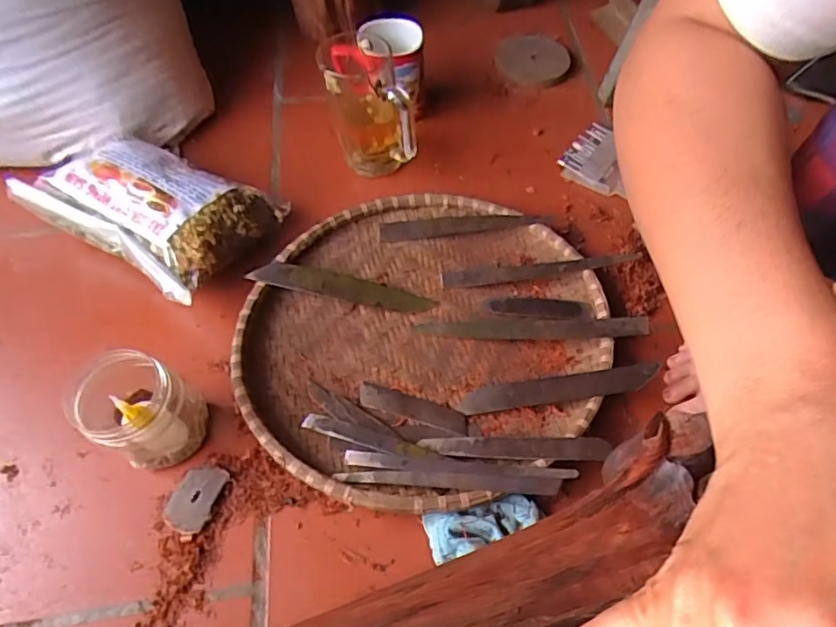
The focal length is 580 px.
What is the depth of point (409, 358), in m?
0.527
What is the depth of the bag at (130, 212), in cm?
59.0
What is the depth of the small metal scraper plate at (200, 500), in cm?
47.4
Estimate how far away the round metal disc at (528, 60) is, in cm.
75.4
